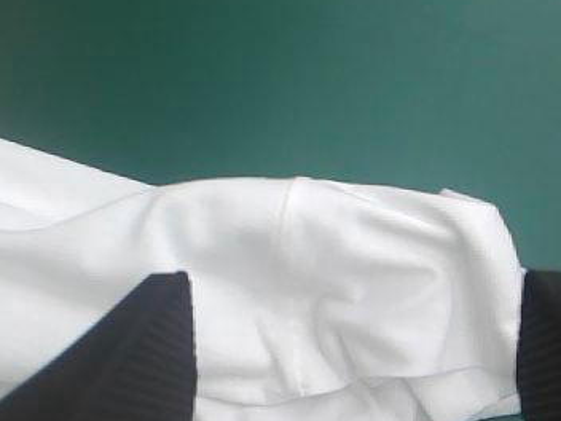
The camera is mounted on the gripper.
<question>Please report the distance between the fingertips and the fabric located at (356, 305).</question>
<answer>229 millimetres</answer>
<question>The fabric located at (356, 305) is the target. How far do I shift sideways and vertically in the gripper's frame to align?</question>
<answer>4 millimetres right, 125 millimetres down</answer>
